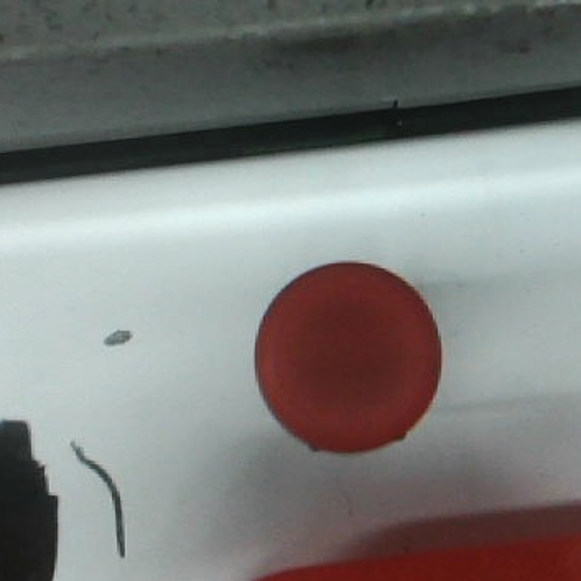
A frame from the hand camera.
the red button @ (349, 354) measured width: 4 centimetres
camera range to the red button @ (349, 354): 16 centimetres
